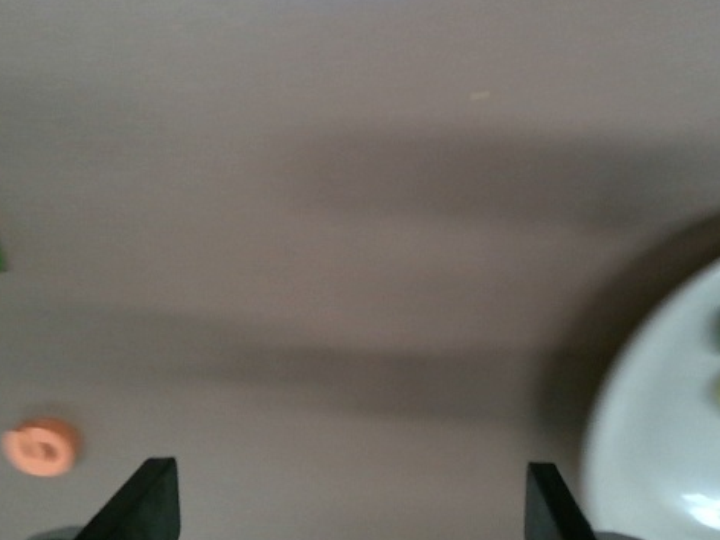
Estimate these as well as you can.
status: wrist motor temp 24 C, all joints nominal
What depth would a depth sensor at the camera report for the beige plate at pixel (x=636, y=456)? 248 mm
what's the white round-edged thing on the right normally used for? holding or serving food
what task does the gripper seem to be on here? probably picking up small items
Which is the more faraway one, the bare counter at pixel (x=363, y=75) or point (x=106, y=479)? point (x=106, y=479)
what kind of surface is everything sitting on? It's a plain, smooth grey-brown surface, like a tabletop.
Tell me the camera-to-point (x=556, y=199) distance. 218 mm
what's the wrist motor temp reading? The wrist motor is at 24 C.
